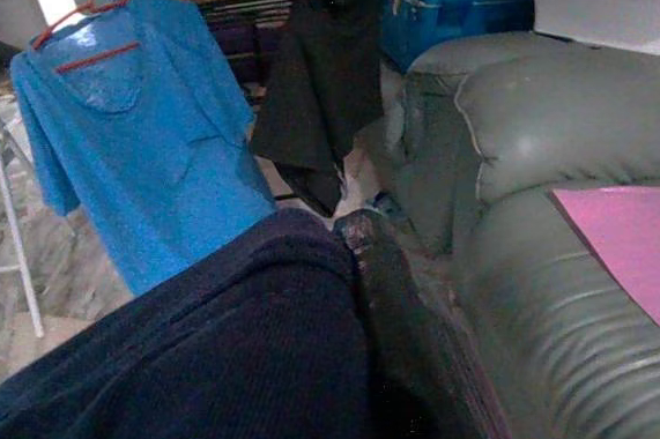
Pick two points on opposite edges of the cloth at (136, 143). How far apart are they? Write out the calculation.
Physical size ~ 46.1 cm
Endpoints: (42, 190), (241, 91)
Size in pixels = sqrt((241 - 42)**2 + (190 - 91)**2) = 222 px
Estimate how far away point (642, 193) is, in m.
0.703
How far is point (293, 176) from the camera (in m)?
0.836
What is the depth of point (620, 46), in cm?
82.1
